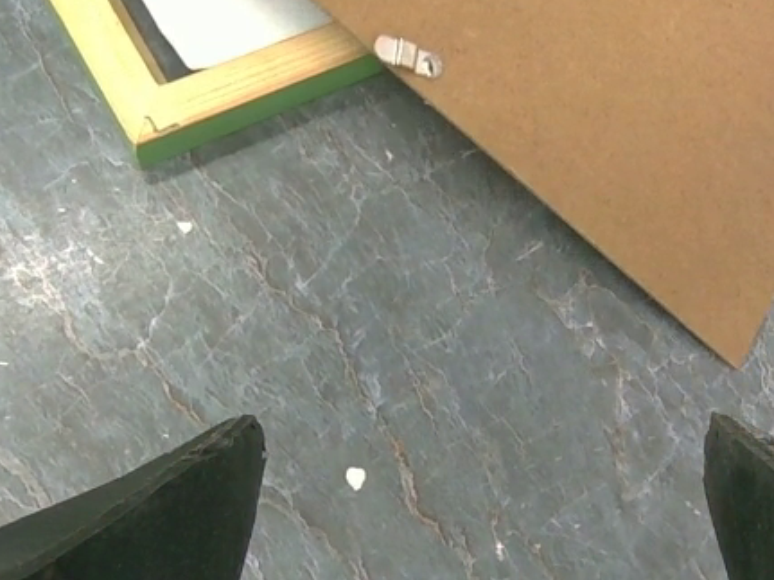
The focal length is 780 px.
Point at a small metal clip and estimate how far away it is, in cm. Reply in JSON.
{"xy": [397, 51], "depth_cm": 23.4}
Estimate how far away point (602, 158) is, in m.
0.270
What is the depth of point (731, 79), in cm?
29.7
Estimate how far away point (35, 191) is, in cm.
23.7
